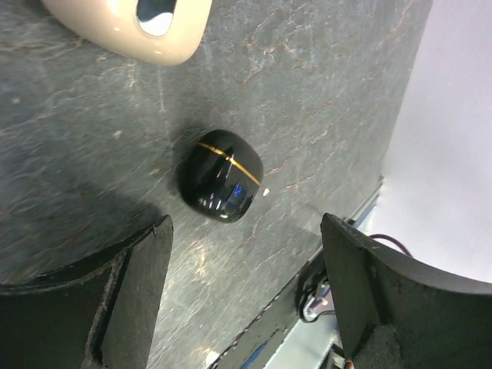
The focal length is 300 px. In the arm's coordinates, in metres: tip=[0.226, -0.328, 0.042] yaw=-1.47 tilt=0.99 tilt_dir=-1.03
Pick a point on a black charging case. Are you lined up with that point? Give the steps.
Black charging case: pixel (221, 176)
Spot straight below the gripper: (228, 215)
Error right in the image ≈ -0.005 m
Error up in the image ≈ 0.025 m
Image right, in the arm's axes = (cos(yaw), sin(yaw)) = (cos(-1.47), sin(-1.47)) = (0.101, -0.995)
Image up, in the arm's axes = (-sin(yaw), cos(yaw)) = (0.995, 0.101)
Move = error right × image right + error up × image up = -0.005 × (0.101, -0.995) + 0.025 × (0.995, 0.101) = (0.024, 0.008) m
New position = tip + move = (0.226, -0.328) + (0.024, 0.008) = (0.250, -0.320) m
Distance to move = √(0.024² + 0.008²) = 0.025 m
Lined up (within 0.02 m)? 0.025 ≥ 0.02, so no
